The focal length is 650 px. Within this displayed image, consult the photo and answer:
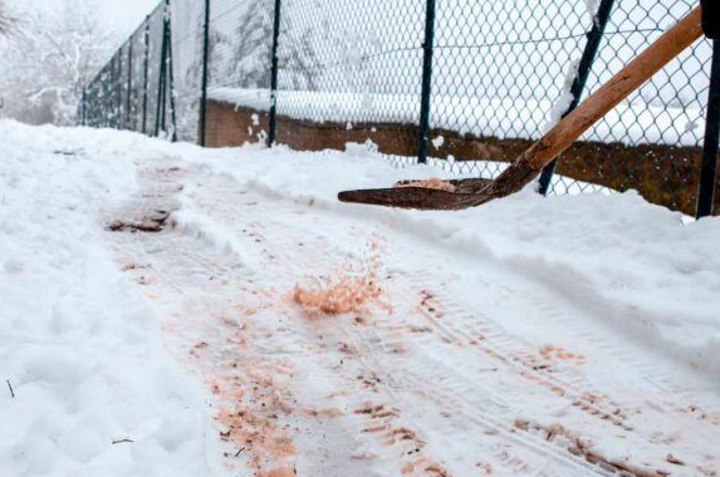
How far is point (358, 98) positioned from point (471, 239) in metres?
2.85

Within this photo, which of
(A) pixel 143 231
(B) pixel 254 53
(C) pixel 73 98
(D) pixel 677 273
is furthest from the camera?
(C) pixel 73 98

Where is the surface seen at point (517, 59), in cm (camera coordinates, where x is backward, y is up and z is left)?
(-384, 109, -95)

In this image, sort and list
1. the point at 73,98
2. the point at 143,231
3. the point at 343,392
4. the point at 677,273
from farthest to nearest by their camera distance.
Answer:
the point at 73,98 → the point at 143,231 → the point at 677,273 → the point at 343,392

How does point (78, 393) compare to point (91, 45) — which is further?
point (91, 45)

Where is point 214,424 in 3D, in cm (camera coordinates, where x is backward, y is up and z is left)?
(-161, -45, 35)

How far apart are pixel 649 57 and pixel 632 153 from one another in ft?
6.36

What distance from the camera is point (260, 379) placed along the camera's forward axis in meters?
1.86

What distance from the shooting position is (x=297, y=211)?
402 centimetres

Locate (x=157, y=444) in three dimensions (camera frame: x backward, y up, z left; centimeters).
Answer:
(-144, -44, 43)

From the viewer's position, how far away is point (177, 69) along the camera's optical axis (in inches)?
480

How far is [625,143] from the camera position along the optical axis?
11.0 ft

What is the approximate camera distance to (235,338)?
83.8 inches

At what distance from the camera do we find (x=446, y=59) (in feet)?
14.4

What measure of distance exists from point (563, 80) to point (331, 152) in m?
2.75

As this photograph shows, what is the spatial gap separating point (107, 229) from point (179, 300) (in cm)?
120

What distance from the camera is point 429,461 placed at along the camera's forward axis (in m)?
1.53

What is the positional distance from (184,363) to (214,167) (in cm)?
395

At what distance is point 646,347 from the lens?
2.13 m

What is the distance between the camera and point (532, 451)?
61.9 inches

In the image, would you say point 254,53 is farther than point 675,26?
Yes

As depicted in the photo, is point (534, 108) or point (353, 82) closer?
point (534, 108)

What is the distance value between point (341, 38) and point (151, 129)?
994 cm
